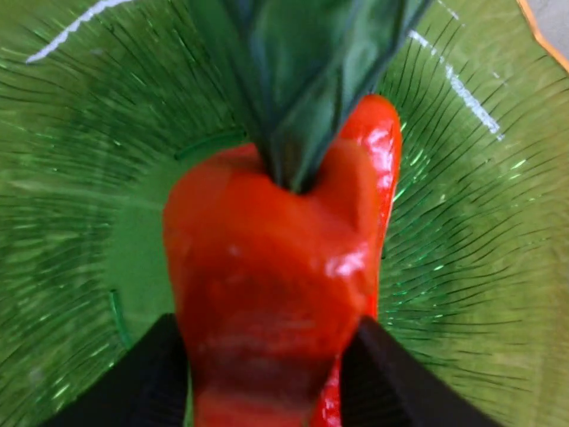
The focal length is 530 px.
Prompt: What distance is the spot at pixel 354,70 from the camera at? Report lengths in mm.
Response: 86 mm

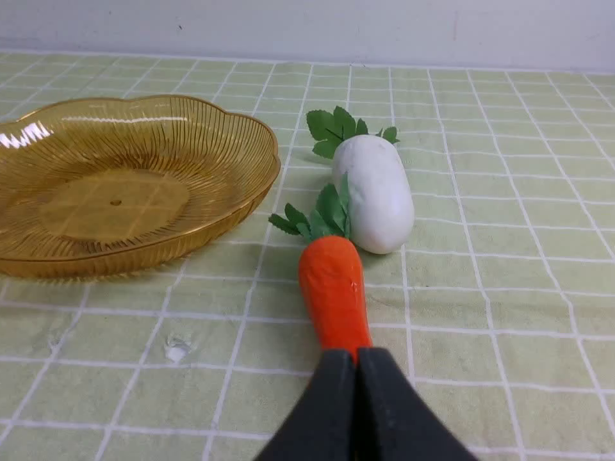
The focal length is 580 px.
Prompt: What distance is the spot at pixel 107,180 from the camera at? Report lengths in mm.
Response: 480 mm

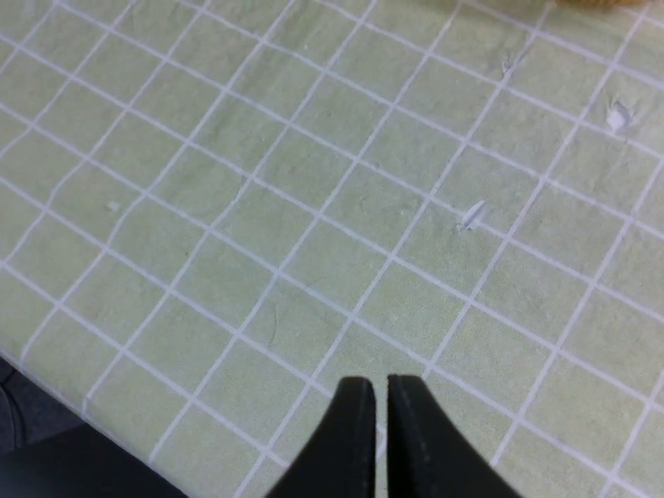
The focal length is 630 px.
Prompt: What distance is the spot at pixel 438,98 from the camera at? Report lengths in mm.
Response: 366 mm

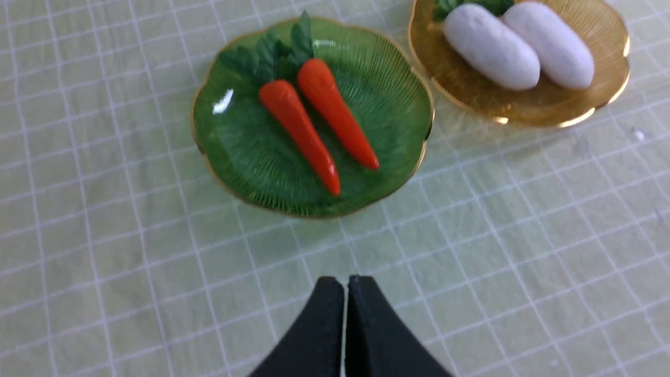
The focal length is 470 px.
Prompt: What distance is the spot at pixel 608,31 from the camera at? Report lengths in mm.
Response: 556 mm

